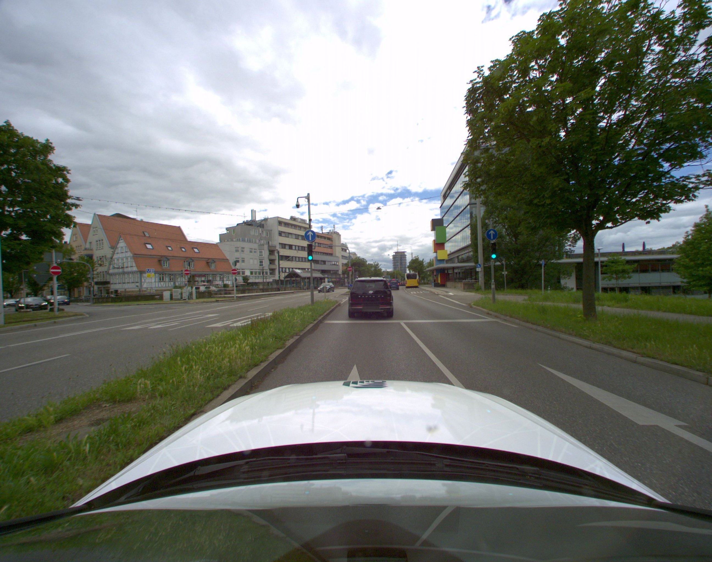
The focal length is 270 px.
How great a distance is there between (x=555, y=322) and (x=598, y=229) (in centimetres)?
289

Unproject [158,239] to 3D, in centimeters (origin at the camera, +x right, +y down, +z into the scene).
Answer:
(-4020, -785, 5291)

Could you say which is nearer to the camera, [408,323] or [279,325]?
[279,325]

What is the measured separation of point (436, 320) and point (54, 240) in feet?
78.9

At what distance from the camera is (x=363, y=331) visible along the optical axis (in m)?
8.09

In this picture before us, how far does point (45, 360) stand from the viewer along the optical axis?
557cm

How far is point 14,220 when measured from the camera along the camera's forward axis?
14760 mm

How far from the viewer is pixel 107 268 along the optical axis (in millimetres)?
50161

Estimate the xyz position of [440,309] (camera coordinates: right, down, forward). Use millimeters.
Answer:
(4072, 1534, 13619)

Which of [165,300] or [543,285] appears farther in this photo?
[165,300]

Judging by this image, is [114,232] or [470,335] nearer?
[470,335]

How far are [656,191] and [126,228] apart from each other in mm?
78670

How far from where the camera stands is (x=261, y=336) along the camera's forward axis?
6.07m

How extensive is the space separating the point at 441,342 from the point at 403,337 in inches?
42.8

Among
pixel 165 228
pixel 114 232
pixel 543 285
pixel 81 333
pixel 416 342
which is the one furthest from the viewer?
pixel 165 228

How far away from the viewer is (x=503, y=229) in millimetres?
28490

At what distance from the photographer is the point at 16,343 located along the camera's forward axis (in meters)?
7.74

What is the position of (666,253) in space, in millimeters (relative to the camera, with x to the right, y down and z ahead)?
(43710, -3702, 38070)

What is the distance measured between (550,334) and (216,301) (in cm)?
2951

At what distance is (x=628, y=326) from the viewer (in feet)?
21.1

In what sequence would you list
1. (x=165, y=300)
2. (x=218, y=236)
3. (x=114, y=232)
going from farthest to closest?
1. (x=218, y=236)
2. (x=114, y=232)
3. (x=165, y=300)

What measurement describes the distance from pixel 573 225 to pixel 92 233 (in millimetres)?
79019

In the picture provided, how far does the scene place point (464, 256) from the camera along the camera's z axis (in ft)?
162
